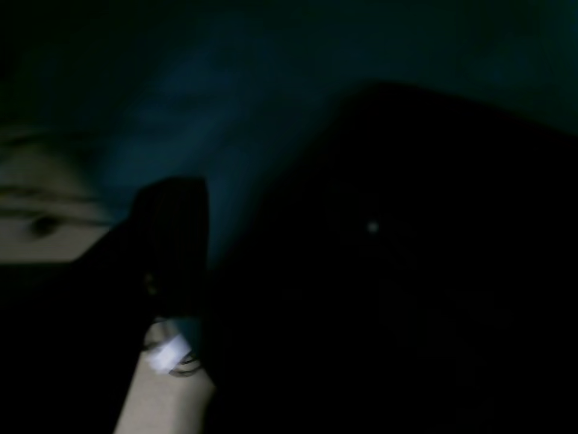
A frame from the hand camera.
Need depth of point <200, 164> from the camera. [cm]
21.3
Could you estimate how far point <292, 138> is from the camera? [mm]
203
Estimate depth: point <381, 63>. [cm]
19.6
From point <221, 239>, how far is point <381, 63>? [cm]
14.1
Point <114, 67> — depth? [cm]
23.3
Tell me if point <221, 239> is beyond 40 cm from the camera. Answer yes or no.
No
